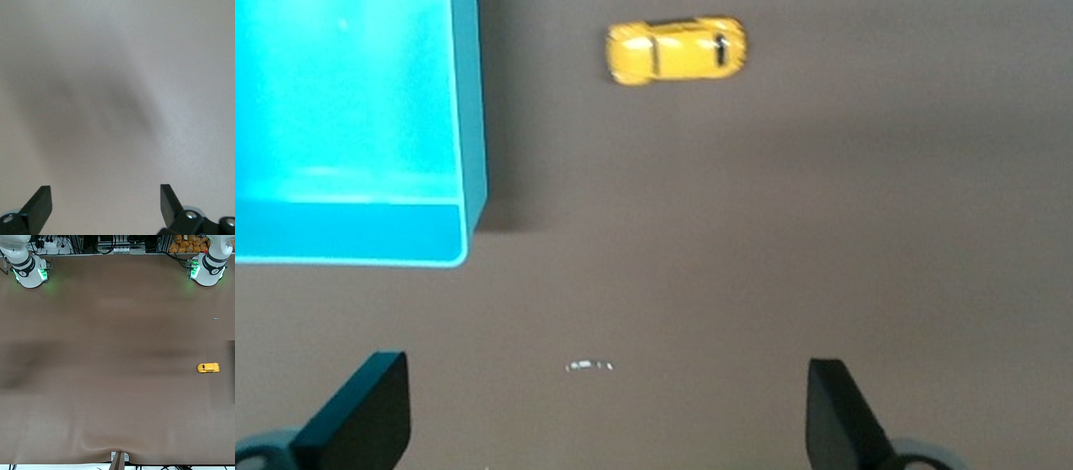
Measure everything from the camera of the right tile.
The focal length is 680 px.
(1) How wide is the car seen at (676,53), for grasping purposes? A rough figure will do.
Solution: 2 inches
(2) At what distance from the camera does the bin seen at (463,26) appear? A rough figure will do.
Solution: 19 inches
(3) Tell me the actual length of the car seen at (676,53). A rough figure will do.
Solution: 4 inches
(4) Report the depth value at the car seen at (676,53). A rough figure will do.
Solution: 21 inches
